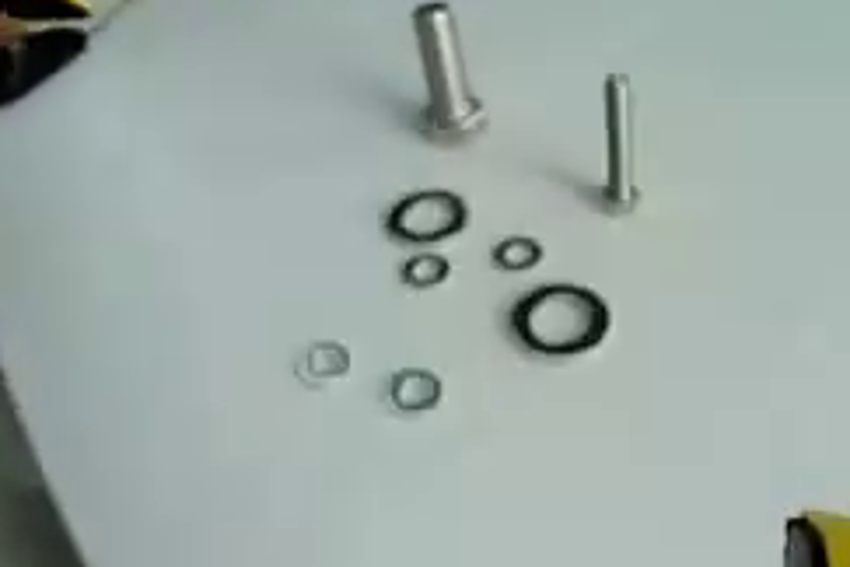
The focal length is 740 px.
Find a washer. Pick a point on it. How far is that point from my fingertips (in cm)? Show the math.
Where the fingertips would meet: at (368, 542), depth ≈ 12.5 cm
Washer: at (589, 334), depth ≈ 24.3 cm
Ahead = object depth - fingertip depth = 24.3 - 12.5 = 11.8 cm
Right of the fingertips ≈ 7.9 cm
Down from the fingertips ≈ -1.7 cm
Total distance = √(ahead² + right² + down²) = √(11.8² + 7.9² + (-1.7)²) = 14.3 cm
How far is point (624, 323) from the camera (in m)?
0.242
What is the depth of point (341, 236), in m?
0.318
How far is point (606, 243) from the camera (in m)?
0.275
